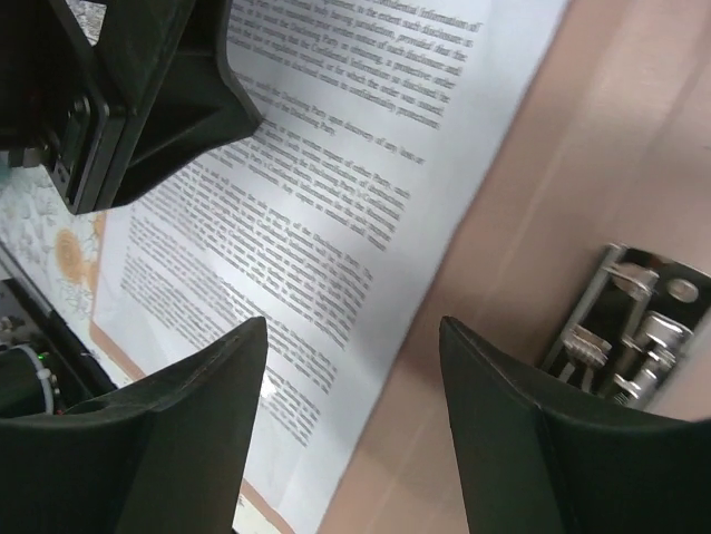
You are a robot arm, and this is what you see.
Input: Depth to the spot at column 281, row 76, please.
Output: Somewhere near 18 cm.
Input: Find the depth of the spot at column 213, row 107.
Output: It's 15 cm away.
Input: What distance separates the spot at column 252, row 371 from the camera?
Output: I'd estimate 13 cm.
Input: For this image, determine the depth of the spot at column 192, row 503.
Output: I'd estimate 8 cm.
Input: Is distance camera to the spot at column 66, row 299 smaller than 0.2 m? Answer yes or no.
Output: no
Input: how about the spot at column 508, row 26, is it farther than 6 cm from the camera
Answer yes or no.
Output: yes
